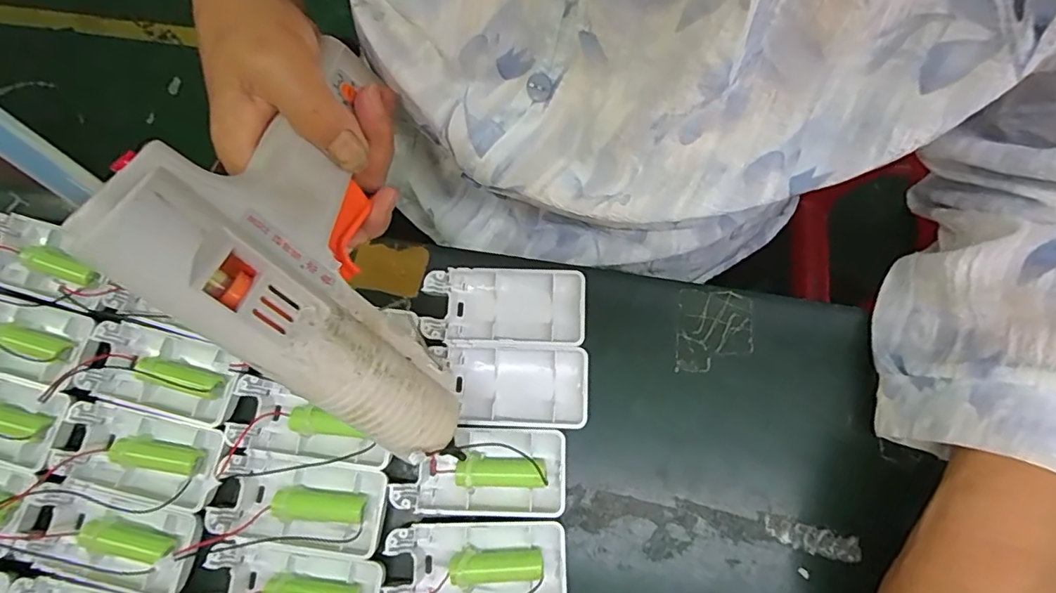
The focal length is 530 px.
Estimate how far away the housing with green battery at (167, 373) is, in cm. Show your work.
Edge pixels: (76, 375), (230, 414)
True size ≈ 9.3 cm
Size in pixels = √((230 - 76)² + (414 - 375)²) = 159 px
Distance = focal length · true size / size in pixels = 530 · 9.3 / 159 = 31.0 cm
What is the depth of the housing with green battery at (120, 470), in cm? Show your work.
Edge pixels: (54, 441), (217, 480)
True size ≈ 9.5 cm
Size in pixels = √((217 - 54)² + (480 - 441)²) = 168 px
Distance = focal length · true size / size in pixels = 530 · 9.5 / 168 = 30.0 cm
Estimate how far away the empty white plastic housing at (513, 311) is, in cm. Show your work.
Edge pixels: (421, 290), (585, 297)
True size ≈ 9.7 cm
Size in pixels = √((585 - 421)² + (297 - 290)²) = 164 px
Distance = focal length · true size / size in pixels = 530 · 9.7 / 164 = 31.3 cm
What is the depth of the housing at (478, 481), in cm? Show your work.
Edge pixels: (389, 488), (565, 491)
True size ≈ 9.7 cm
Size in pixels = √((565 - 389)² + (491 - 488)²) = 176 px
Distance = focal length · true size / size in pixels = 530 · 9.7 / 176 = 29.2 cm
